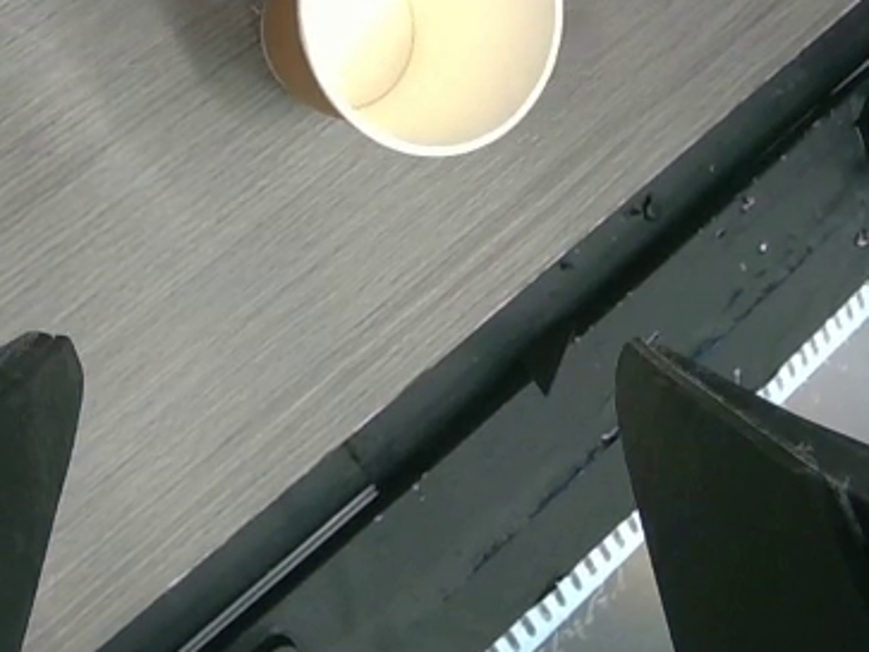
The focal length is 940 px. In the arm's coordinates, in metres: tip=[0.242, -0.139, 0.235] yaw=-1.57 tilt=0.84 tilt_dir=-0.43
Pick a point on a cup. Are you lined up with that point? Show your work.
Cup: pixel (415, 17)
Going straight down, the gripper lands at: (93, 211)
Gap right in the picture ~ 0.102 m
Gap up in the picture ~ 0.069 m
Picture right, in the arm's axes = (cos(yaw), sin(yaw)) = (cos(-1.57), sin(-1.57)) = (0.001, -1.000)
Picture up, in the arm's axes = (-sin(yaw), cos(yaw)) = (1.000, 0.001)
Move = gap right * picture right + gap up * picture up = 0.102 * (0.001, -1.000) + 0.069 * (1.000, 0.001) = (0.069, -0.102) m
Target = tip + move = (0.242, -0.139) + (0.069, -0.102) = (0.311, -0.241) m
Distance to move = sqrt(0.069**2 + (-0.102)**2) = 0.123 m
Lined up (within 0.02 m)? 0.123 >= 0.02, so no
